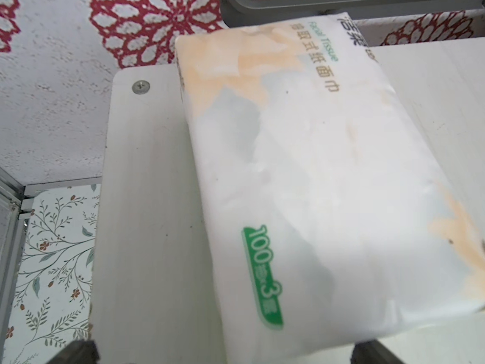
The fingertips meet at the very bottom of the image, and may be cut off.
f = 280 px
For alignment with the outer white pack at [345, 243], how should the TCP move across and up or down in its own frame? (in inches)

right by 1.3 / up by 1.5

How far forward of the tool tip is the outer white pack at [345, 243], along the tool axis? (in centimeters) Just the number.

0.7

